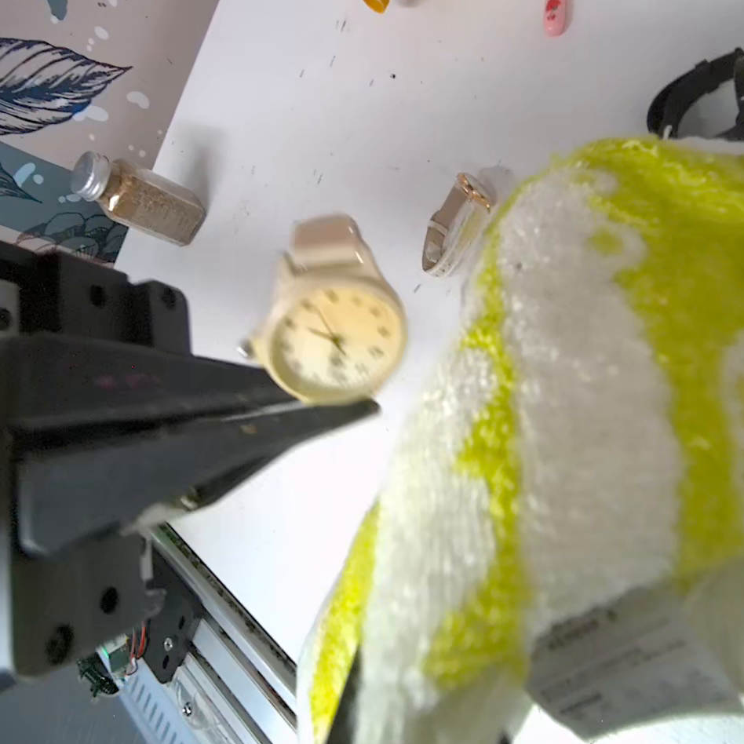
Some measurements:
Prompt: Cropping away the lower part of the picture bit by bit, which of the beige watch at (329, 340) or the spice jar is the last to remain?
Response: The spice jar

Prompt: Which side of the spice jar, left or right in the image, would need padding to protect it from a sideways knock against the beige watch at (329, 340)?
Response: Right

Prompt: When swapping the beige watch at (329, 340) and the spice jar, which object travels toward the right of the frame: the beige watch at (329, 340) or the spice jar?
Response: The spice jar

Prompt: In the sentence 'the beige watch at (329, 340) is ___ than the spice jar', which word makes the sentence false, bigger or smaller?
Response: Bigger

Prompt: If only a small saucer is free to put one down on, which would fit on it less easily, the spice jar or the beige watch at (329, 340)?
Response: The spice jar

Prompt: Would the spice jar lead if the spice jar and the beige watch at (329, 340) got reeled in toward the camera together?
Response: No

